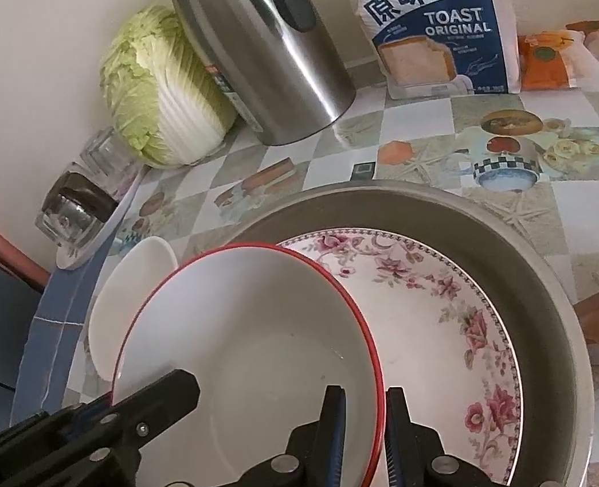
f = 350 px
Pixel (579, 217) has a depth from the camera of 0.173 m.
The depth of pixel (522, 233) is 0.189 m.
Measured from the camera, pixel (429, 50) is 0.261 m away.
Taking depth into account, pixel (411, 112) and pixel (308, 435) are 0.299 m apart.
Measured from the camera, pixel (308, 435) is 0.090 m away.
The distance from the camera to pixel (305, 306) comes out to 0.143 m.
